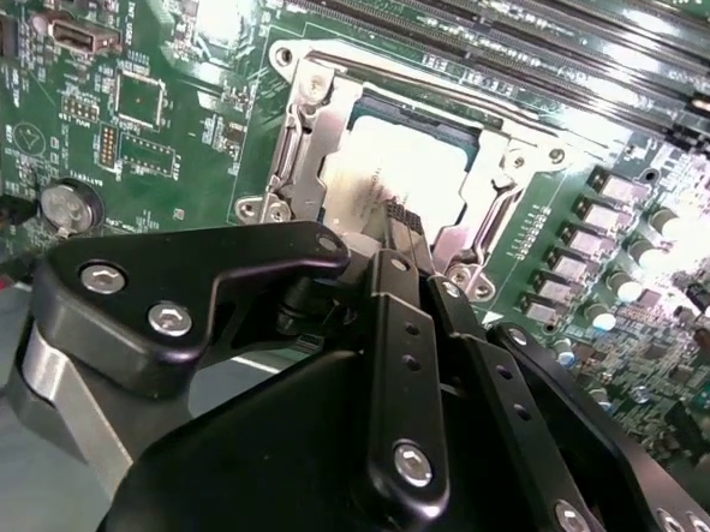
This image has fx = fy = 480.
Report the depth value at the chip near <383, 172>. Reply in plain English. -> The chip near <383, 172> sits 16 cm from the camera.
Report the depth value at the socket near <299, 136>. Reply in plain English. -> The socket near <299, 136> sits 16 cm from the camera.
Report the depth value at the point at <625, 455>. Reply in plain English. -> The point at <625, 455> sits 9 cm from the camera.
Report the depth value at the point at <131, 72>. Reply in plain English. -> The point at <131, 72> sits 16 cm from the camera.
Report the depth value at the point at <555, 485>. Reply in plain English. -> The point at <555, 485> sits 7 cm from the camera.
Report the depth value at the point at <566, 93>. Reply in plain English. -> The point at <566, 93> sits 15 cm from the camera.
